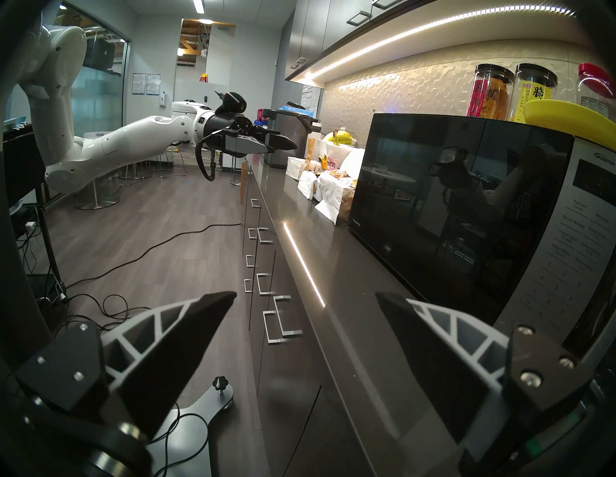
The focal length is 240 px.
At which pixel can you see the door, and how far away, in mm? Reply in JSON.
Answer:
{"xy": [460, 212], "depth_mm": 320}

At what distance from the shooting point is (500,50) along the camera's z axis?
53.0cm

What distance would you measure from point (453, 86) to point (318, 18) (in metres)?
0.799

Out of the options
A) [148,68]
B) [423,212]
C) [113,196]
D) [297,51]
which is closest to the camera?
[423,212]

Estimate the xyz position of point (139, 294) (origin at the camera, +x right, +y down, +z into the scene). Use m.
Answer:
(-1.067, 0.400, 1.396)

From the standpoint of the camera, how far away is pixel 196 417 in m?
0.766

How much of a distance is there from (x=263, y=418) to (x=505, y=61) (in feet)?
4.506

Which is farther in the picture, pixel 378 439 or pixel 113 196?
pixel 113 196

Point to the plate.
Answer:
[570, 119]

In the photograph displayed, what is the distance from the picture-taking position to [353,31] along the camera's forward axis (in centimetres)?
73.5

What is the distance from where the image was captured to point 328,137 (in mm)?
1268

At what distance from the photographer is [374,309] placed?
1.169ft

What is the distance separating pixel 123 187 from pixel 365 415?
4.146 meters

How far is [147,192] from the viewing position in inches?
122.75

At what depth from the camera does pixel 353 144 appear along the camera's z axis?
136.2 centimetres

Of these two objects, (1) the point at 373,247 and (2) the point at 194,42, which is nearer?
(1) the point at 373,247

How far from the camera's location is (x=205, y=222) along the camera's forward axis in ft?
8.332

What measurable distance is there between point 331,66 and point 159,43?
169.62 inches

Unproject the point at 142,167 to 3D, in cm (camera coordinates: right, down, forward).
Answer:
(-311.7, -125.0, 416.2)
